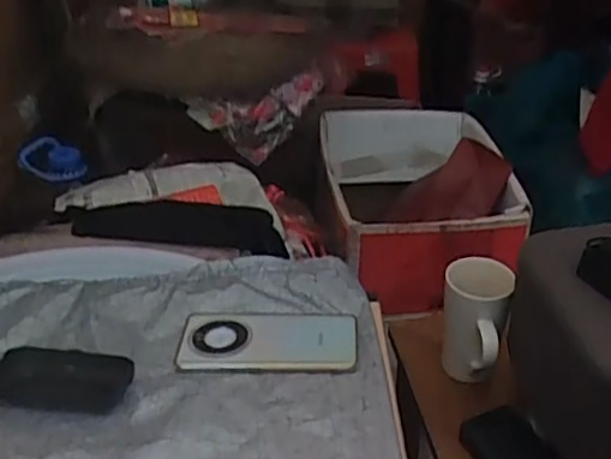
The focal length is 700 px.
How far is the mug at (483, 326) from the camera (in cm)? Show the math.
Opposite edges: (480, 257), (474, 382)
Real size across the line of sight ≈ 15.5 cm
Apparent size = √((480 - 474)² + (382 - 257)²) = 125 px
Depth = focal length × real size / apparent size = 700 × 15.5 / 125 = 86.8 cm
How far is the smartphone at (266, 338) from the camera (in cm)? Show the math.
Opposite edges: (180, 341), (357, 342)
Real size across the line of sight ≈ 16.8 cm
Apparent size = √((357 - 180)² + (342 - 341)²) = 177 px
Depth = focal length × real size / apparent size = 700 × 16.8 / 177 = 66.4 cm
